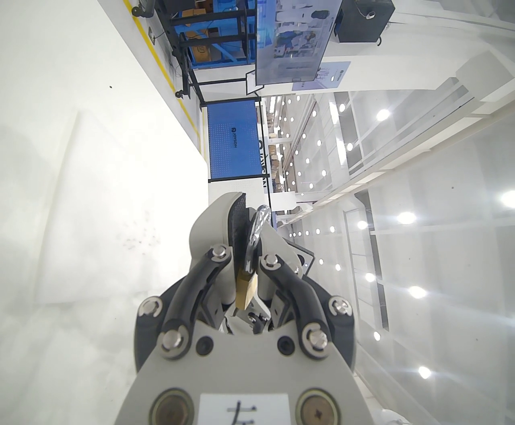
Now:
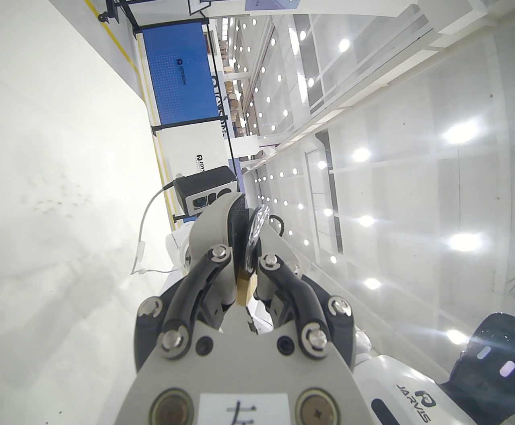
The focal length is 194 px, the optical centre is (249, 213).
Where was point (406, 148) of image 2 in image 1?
[457, 213]
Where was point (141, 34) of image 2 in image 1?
[205, 108]
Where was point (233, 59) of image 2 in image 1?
[277, 127]
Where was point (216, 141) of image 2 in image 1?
[257, 194]
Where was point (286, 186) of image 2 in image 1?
[322, 244]
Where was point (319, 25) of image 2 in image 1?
[358, 99]
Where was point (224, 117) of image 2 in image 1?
[266, 175]
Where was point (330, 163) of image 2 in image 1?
[371, 224]
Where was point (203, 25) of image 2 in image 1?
[256, 102]
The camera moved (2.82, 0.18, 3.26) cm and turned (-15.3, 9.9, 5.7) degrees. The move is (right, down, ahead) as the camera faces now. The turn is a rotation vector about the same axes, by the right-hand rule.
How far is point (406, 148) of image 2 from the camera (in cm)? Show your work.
Same point in image 1: (457, 213)
Lens distortion: too large to triangulate
Estimated depth: about 409.7 cm
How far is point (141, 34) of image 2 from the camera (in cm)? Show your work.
Same point in image 1: (205, 108)
Lens distortion: too large to triangulate
Estimated depth: about 282.5 cm
